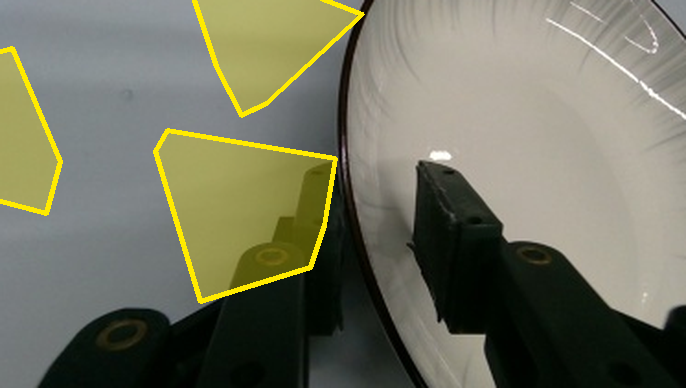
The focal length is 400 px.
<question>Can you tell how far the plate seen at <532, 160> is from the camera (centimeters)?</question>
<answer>14</answer>
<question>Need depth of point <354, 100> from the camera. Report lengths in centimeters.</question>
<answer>9</answer>
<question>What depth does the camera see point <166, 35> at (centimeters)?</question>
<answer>11</answer>
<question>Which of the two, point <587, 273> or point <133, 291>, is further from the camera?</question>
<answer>point <587, 273></answer>
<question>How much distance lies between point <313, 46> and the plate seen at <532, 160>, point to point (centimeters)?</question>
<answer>8</answer>
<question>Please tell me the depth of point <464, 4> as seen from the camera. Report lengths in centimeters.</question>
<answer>13</answer>
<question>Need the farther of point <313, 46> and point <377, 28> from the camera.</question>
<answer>point <313, 46></answer>
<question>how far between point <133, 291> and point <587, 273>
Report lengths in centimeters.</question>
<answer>14</answer>
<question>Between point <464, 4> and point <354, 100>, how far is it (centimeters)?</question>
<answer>7</answer>
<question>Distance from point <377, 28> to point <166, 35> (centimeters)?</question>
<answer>6</answer>
